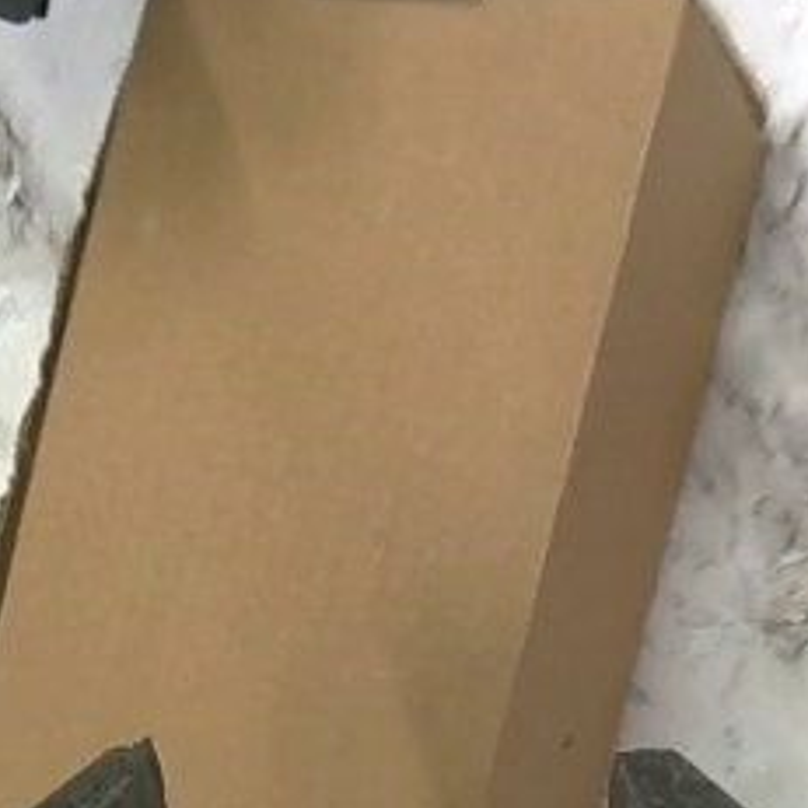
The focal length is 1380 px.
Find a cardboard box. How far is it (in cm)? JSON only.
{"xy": [365, 421], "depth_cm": 19.8}
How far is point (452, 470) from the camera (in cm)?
19.2
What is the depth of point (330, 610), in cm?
19.8
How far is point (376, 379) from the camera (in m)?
0.197
